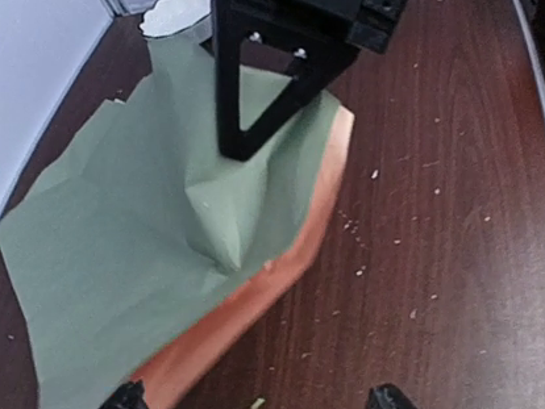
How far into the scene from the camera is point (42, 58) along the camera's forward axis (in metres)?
0.658

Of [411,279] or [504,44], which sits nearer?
[411,279]

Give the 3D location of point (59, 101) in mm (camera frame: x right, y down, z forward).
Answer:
(-360, -172, 678)

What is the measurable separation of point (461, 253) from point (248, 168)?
0.768 feet

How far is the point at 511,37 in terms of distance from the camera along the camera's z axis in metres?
0.469

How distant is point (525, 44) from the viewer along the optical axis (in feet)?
1.499

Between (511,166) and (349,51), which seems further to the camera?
(511,166)

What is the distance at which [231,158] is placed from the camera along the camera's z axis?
0.219 meters

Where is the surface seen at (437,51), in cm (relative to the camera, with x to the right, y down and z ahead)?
(20.1, -18.2, 48.9)

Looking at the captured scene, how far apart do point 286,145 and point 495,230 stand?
24.8 centimetres

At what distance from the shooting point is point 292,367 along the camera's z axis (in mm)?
354

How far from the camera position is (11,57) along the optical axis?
1.953 feet

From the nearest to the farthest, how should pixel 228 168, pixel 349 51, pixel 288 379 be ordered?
pixel 349 51, pixel 228 168, pixel 288 379

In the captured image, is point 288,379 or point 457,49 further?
point 457,49

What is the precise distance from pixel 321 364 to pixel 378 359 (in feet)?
0.152

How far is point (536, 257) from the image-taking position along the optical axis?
1.103 feet

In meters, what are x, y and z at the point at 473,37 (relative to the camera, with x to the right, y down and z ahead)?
(0.252, -0.204, 0.486)

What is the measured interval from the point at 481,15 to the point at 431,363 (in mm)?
439

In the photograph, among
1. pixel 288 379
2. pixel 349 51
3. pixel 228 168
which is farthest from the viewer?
pixel 288 379

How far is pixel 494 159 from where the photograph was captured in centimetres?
39.6

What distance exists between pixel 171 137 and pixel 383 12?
14.0 centimetres

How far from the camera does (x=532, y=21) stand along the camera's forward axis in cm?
45.9

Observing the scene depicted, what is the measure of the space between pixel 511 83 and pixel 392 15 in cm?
36.5
